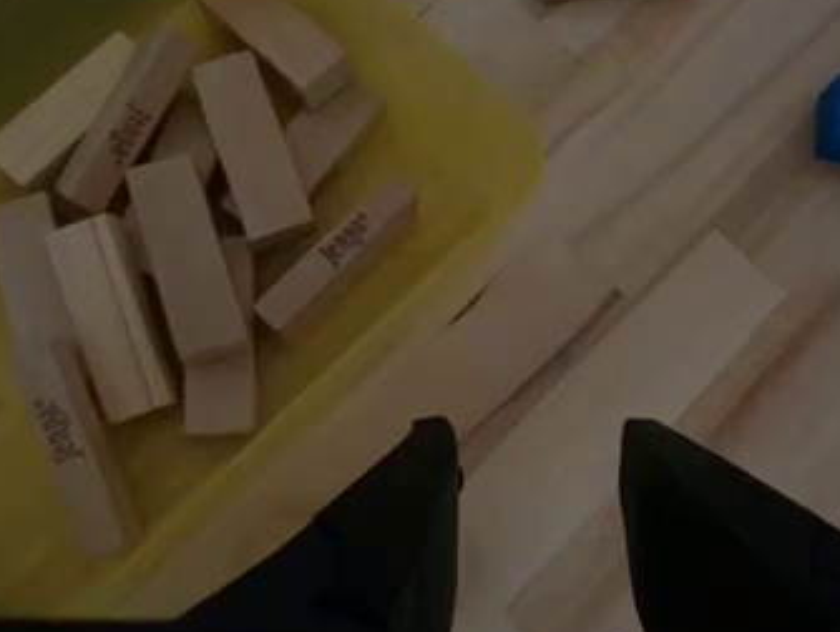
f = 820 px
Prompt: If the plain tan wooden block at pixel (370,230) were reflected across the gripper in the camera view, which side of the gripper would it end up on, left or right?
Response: right

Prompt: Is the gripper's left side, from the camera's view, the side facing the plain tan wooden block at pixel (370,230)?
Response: yes

